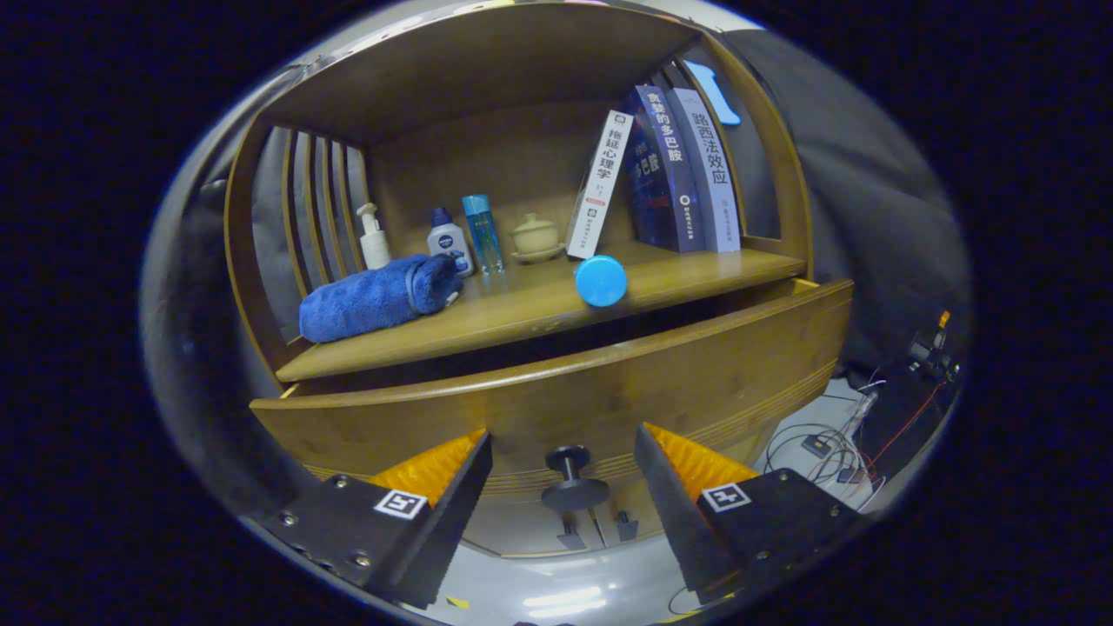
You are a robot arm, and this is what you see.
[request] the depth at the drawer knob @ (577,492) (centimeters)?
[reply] Estimated at 11.9 centimeters.
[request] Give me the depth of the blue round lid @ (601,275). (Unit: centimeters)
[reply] The camera is 16.8 centimeters from the blue round lid @ (601,275).
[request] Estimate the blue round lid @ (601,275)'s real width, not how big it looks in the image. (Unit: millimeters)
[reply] Close to 31 millimeters.
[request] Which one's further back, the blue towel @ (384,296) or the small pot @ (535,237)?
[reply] The farther one is the small pot.
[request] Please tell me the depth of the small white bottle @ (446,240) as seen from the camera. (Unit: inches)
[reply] Around 15.9 inches.
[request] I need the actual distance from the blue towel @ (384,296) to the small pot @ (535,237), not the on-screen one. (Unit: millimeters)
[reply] Straight line: 238 millimeters.
